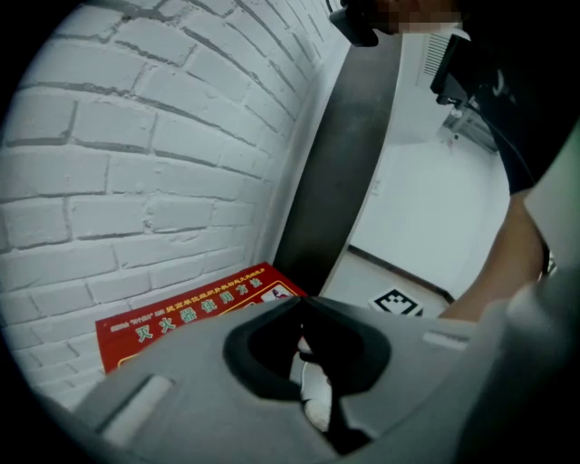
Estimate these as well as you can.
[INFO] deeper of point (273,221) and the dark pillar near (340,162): point (273,221)
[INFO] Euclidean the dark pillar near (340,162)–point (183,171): 36.2 centimetres
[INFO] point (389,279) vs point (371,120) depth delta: 183.7 centimetres
